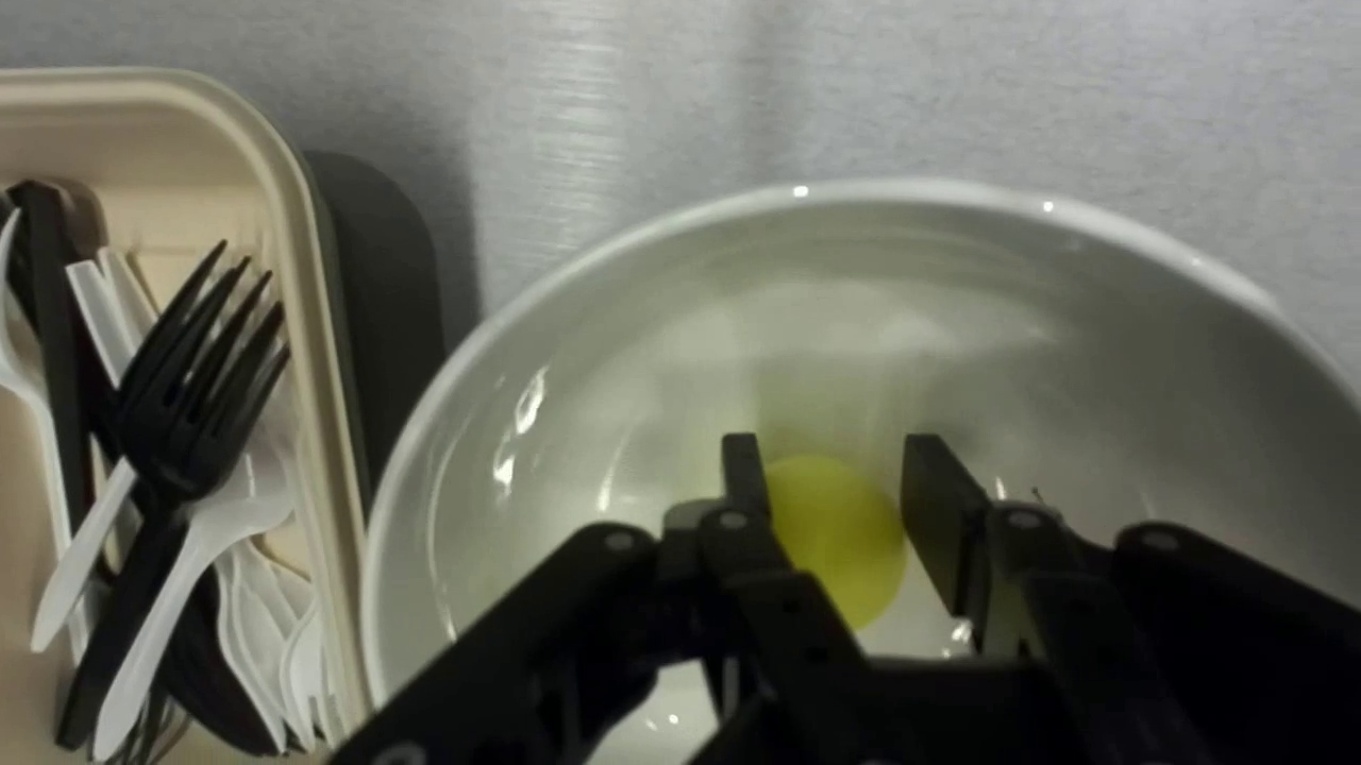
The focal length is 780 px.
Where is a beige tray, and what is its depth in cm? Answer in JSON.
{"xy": [144, 134], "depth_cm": 16.7}
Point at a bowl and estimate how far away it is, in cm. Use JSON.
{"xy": [834, 317], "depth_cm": 16.9}
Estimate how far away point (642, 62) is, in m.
0.177
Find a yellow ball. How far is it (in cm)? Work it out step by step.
Position in the image: (838, 529)
Edges: (776, 461), (895, 590)
Apparent size = √((895 − 776)² + (590 − 461)²) = 176 px
Physical size ≈ 3.9 cm
Distance = focal length × physical size ÷ apparent size = 780 × 3.9 ÷ 176 = 17.3 cm
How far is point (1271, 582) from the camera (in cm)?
10.8
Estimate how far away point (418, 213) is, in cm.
19.6
